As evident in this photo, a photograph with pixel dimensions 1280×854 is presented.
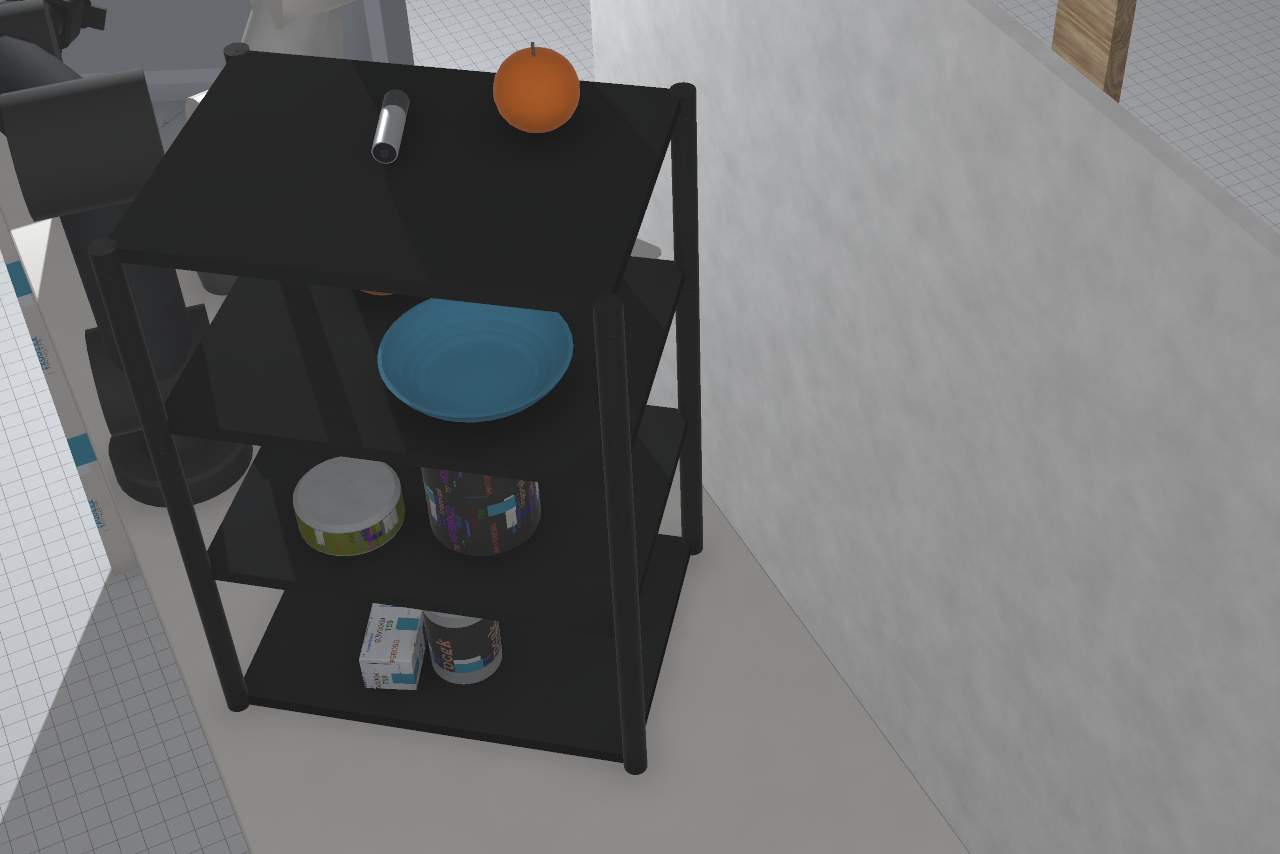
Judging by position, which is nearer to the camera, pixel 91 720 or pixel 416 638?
pixel 416 638

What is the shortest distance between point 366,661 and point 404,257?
45.0 cm

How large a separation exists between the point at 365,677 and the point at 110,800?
1.229 meters

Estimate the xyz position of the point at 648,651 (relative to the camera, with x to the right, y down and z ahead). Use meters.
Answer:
(0.007, 0.191, 1.564)

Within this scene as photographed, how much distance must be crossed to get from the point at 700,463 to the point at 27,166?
59.7cm

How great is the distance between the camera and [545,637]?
5.181 ft

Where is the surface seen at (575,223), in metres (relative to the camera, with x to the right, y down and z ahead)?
(-0.043, -0.135, 1.217)

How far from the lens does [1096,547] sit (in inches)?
67.80

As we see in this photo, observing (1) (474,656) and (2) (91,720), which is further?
(2) (91,720)

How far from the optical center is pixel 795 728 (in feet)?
4.972

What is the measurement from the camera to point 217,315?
55.50 inches

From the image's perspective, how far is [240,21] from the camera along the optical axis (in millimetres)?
2012

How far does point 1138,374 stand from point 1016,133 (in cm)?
23.8

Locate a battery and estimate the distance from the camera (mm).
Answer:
(390, 126), 1275 mm

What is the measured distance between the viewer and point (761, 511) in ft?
8.277

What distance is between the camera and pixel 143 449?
171.8 centimetres

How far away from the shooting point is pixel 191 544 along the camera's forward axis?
1.404 m
